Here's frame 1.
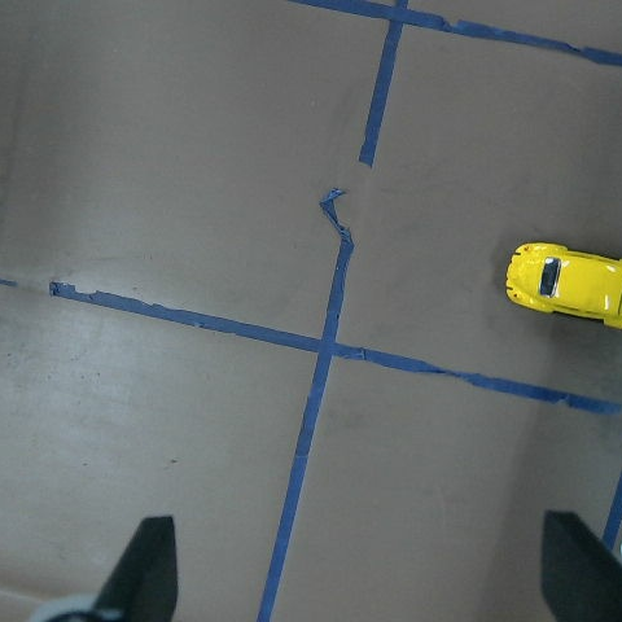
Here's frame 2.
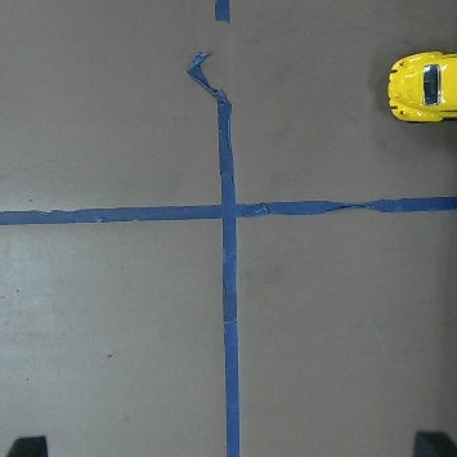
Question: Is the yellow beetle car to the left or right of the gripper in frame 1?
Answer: right

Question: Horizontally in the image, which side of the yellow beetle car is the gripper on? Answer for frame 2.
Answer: left

